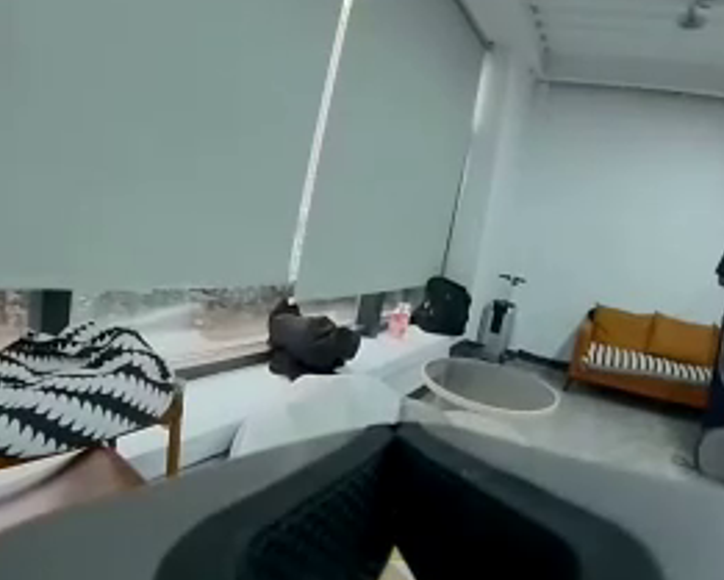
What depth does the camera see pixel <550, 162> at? ~3.57 metres
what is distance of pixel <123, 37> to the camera ~0.83 metres
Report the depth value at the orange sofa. ~2.99 metres
